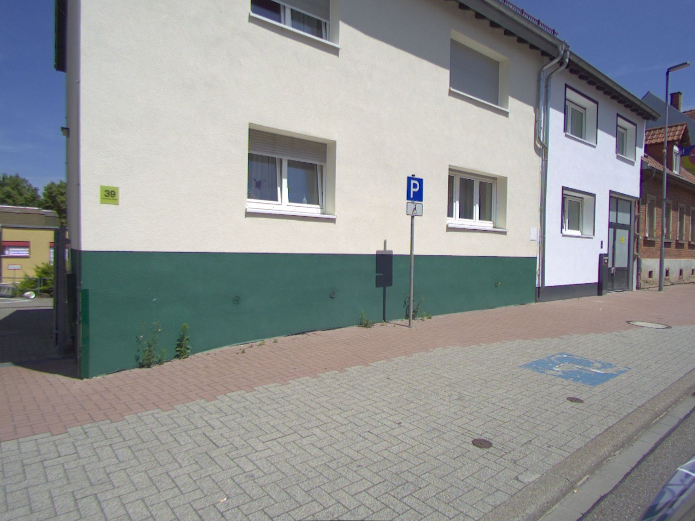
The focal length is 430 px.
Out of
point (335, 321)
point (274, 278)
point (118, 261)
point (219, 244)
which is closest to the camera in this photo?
point (118, 261)

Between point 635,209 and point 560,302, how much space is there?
24.8 ft

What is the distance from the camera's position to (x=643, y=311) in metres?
10.5

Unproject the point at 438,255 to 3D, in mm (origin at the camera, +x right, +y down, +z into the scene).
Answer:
(1877, -93, 8909)

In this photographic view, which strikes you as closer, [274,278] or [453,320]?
[274,278]

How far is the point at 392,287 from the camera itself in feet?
26.7

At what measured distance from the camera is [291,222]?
6.78 meters

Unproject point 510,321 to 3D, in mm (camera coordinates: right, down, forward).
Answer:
(3169, 1139, 8439)

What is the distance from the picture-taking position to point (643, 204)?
1658cm

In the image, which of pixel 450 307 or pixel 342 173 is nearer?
pixel 342 173

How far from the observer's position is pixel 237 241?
623cm

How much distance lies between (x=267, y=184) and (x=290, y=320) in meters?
2.28

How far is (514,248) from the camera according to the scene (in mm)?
10660

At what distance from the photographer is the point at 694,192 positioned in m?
21.1

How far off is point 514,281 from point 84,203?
9212mm

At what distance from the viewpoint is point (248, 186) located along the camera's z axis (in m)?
6.31

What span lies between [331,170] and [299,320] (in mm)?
2508

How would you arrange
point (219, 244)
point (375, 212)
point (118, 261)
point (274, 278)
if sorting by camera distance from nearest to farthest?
point (118, 261) → point (219, 244) → point (274, 278) → point (375, 212)

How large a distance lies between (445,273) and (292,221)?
12.3ft

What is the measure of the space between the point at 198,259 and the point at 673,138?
21501 millimetres

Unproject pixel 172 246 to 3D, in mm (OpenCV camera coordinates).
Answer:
(-2314, -183, 5689)

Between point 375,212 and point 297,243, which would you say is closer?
point 297,243

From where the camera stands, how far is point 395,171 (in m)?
8.14
